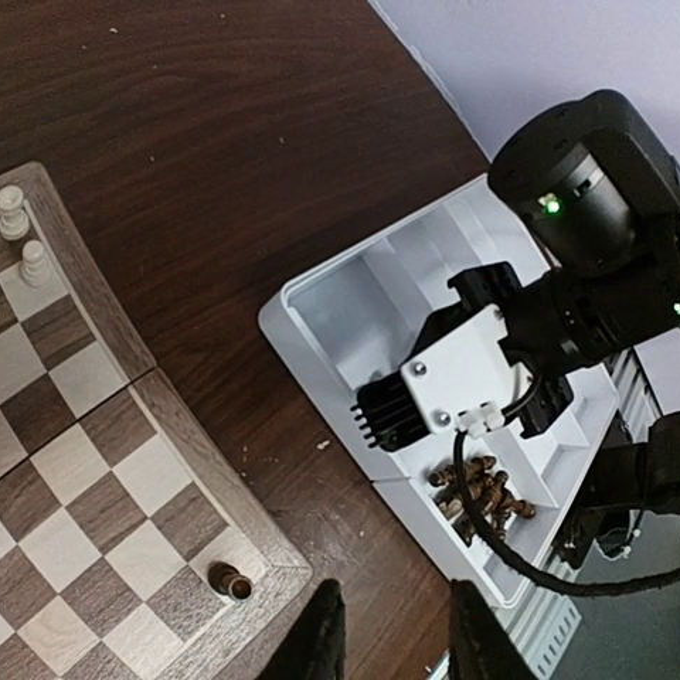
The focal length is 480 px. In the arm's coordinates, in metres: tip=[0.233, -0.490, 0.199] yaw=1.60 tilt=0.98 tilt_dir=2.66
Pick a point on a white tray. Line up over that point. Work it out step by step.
White tray: at (344, 322)
Spot straight below the gripper: (209, 555)
Gap right in the picture ≈ 0.083 m
Gap up in the picture ≈ 0.158 m
Picture right, in the arm's axes = (cos(yaw), sin(yaw)) = (cos(1.60), sin(1.60)) = (-0.029, 1.000)
Picture up, in the arm's axes = (-sin(yaw), cos(yaw)) = (-1.000, -0.029)
Move = gap right · picture right + gap up · picture up = 0.083 · (-0.029, 1.000) + 0.158 · (-1.000, -0.029) = (-0.160, 0.078) m
Goal = tip + move = (0.233, -0.490) + (-0.160, 0.078) = (0.073, -0.412) m
Distance to move = √((-0.160)² + 0.078²) = 0.178 m
Lined up before the move (within 0.02 m)? 0.178 ≥ 0.02, so no
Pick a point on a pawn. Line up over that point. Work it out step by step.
Pawn: at (10, 199)
Spot straight below the gripper: (209, 555)
Gap right in the picture ≈ -0.135 m
Gap up in the picture ≈ 0.143 m
Picture right, in the arm's axes = (cos(yaw), sin(yaw)) = (cos(1.60), sin(1.60)) = (-0.029, 1.000)
Picture up, in the arm's axes = (-sin(yaw), cos(yaw)) = (-1.000, -0.029)
Move = gap right · picture right + gap up · picture up = -0.135 · (-0.029, 1.000) + 0.143 · (-1.000, -0.029) = (-0.139, -0.139) m
Goal = tip + move = (0.233, -0.490) + (-0.139, -0.139) = (0.094, -0.629) m
Distance to move = √((-0.139)² + (-0.139)²) = 0.197 m
Lined up before the move (within 0.02 m)? 0.197 ≥ 0.02, so no
